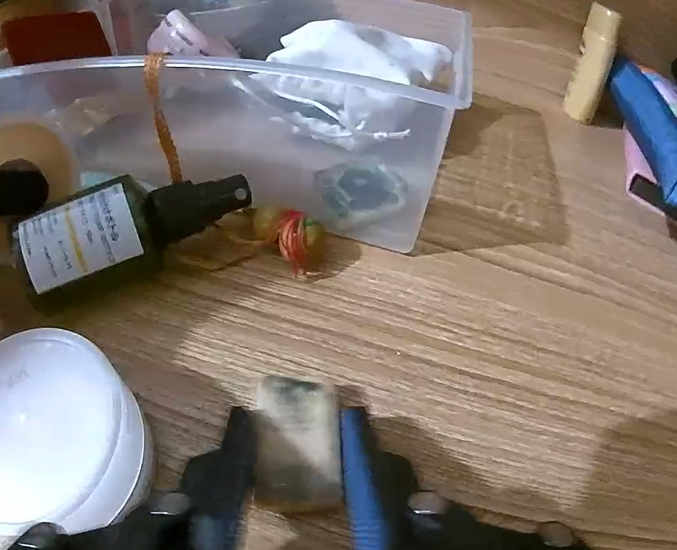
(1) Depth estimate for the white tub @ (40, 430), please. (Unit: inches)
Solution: 3.4 in
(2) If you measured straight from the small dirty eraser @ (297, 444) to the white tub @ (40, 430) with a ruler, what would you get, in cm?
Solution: 6.9 cm
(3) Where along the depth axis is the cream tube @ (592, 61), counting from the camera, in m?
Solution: 0.262 m
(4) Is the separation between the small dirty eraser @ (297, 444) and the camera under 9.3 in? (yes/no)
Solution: yes
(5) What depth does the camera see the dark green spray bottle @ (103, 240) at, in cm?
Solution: 13.1 cm
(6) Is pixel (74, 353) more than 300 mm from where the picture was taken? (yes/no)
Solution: no
